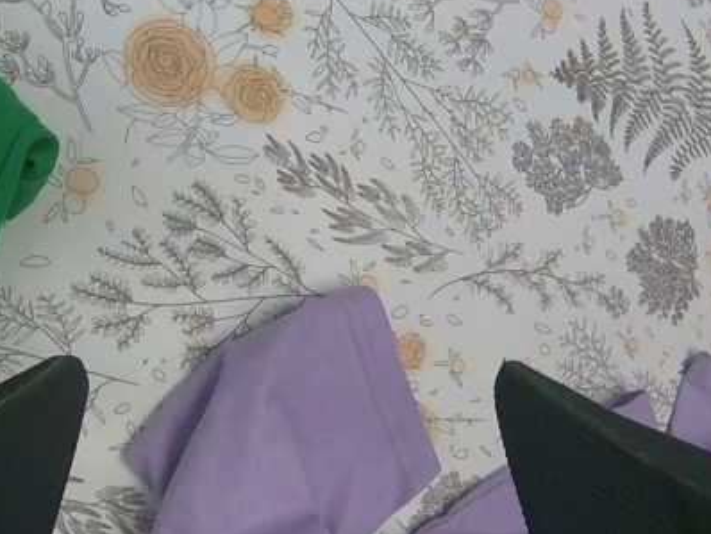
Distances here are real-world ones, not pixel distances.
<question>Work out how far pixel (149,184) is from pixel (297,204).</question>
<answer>6.9 cm</answer>
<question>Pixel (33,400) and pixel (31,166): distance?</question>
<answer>15.4 cm</answer>
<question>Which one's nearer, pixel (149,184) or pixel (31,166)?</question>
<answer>Pixel (31,166)</answer>
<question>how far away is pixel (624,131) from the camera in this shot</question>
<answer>41.8 cm</answer>
